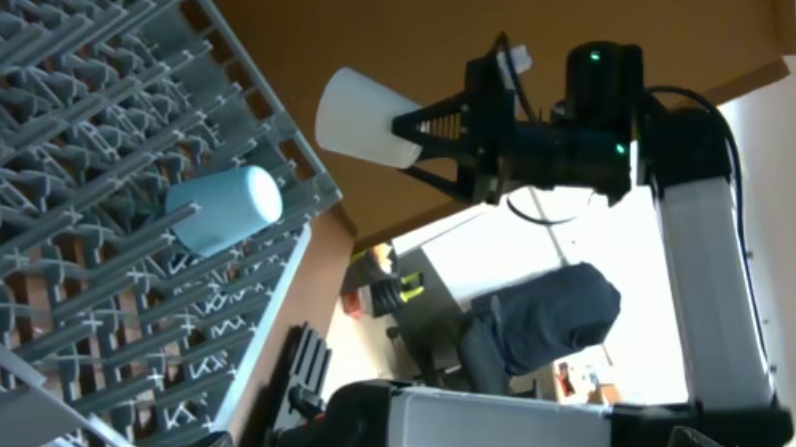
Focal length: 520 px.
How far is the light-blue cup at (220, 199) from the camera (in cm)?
48.4
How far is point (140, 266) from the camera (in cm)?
45.8
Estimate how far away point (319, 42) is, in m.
0.740
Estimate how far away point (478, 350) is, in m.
2.892
